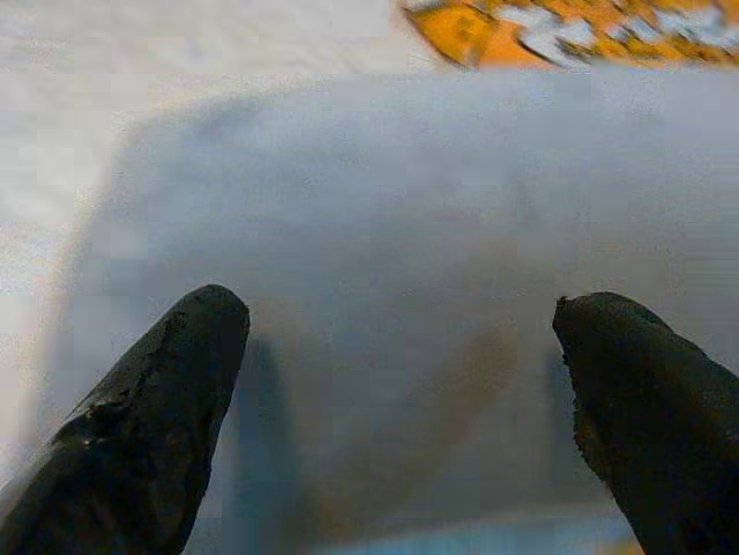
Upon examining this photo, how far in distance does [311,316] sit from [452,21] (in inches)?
21.93

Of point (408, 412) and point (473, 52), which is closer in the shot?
point (408, 412)

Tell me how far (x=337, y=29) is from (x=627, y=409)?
66.4 cm

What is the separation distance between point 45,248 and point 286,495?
0.315 metres

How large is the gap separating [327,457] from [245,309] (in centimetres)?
3.6

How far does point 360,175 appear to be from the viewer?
15.3cm

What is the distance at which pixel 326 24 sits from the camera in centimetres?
64.0

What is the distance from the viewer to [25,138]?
419 mm

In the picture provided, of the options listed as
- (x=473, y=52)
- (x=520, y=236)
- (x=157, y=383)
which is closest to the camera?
(x=157, y=383)

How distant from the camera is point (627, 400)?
76mm

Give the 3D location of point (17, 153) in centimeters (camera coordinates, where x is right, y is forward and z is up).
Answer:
(-30.5, 40.3, 10.4)

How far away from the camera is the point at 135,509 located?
5.9cm

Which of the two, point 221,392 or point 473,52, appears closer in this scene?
point 221,392

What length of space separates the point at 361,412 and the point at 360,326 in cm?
2.2

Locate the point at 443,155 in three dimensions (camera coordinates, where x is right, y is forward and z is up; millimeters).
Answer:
(26, 159, 40)

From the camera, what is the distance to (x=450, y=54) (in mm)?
561

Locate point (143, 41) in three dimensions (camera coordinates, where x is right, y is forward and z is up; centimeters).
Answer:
(-28.3, 58.2, 29.1)

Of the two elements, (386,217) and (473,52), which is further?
(473,52)

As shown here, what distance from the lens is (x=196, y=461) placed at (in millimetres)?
67

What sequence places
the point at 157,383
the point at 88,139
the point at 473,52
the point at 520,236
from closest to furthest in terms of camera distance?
the point at 157,383 → the point at 520,236 → the point at 88,139 → the point at 473,52

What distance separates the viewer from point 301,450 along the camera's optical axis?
0.100 m

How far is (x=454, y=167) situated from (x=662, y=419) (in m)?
0.105

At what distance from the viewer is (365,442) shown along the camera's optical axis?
100 millimetres
